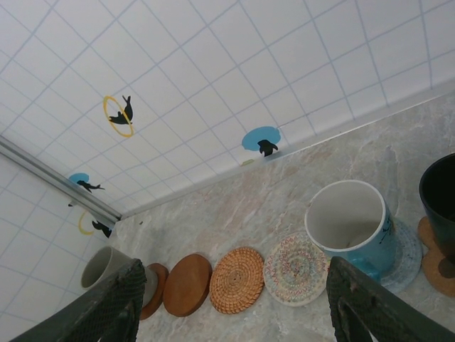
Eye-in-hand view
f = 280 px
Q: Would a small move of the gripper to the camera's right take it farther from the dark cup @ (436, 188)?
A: no
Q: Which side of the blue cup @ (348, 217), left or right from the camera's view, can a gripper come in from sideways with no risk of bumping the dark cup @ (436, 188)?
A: left
